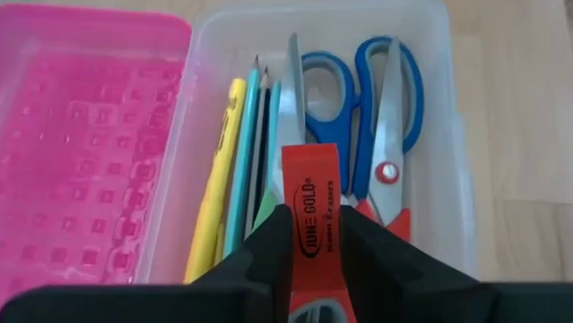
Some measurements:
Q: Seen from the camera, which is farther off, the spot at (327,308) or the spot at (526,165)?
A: the spot at (526,165)
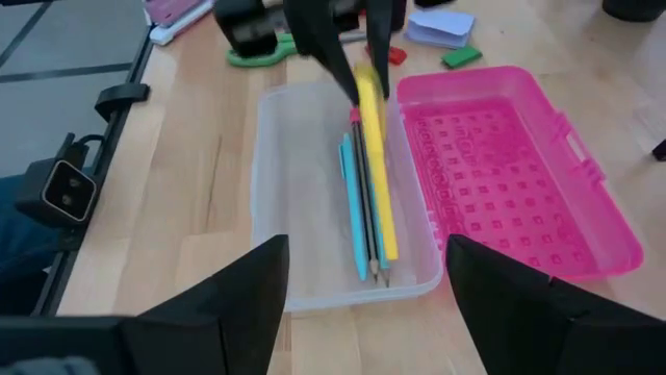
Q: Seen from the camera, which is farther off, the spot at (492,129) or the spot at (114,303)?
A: the spot at (492,129)
